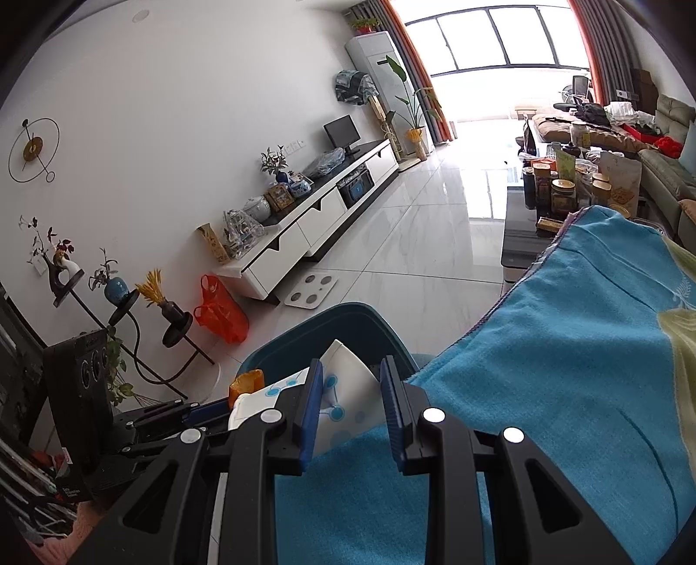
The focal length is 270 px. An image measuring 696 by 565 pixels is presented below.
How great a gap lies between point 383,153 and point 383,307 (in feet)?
5.464

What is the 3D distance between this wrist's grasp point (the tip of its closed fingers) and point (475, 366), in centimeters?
6.9

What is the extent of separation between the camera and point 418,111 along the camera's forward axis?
2.265 meters

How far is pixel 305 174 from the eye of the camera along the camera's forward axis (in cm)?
183.0

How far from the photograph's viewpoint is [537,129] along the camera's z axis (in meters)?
1.349

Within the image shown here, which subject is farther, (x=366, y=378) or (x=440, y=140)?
(x=440, y=140)

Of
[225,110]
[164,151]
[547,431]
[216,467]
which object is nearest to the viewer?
[216,467]

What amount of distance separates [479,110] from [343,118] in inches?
96.48

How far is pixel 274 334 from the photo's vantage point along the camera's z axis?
1316 mm

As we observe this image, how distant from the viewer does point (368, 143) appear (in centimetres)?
226.3

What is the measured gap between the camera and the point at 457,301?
1.023 metres

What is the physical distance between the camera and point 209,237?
1.304m

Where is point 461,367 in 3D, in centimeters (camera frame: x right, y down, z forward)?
(6.3, 3.8, 14.0)

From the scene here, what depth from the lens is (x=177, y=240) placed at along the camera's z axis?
122.2 centimetres

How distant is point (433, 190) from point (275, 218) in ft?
3.876

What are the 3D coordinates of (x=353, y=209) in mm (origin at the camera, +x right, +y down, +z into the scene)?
(25, -659, 1859)

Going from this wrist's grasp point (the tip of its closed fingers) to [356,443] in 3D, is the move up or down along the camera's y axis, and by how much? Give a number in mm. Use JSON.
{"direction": "down", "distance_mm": 41}

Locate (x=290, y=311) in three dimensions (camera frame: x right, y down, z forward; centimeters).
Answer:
(-31.7, 5.9, 139.9)

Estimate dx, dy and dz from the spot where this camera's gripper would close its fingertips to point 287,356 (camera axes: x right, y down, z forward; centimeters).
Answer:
(-7.4, 2.8, 17.2)

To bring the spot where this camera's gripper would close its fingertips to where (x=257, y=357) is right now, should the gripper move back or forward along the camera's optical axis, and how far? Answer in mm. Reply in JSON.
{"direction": "forward", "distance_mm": 165}

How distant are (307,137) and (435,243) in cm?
134.7

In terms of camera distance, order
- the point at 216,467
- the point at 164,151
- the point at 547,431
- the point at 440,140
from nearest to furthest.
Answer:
the point at 216,467 < the point at 547,431 < the point at 164,151 < the point at 440,140

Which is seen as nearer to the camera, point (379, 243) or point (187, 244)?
point (187, 244)

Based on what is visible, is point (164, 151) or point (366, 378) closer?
point (366, 378)

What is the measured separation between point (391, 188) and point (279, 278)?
4.350 feet

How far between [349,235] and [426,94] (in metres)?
2.071

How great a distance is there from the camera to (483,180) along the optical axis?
5.600 feet
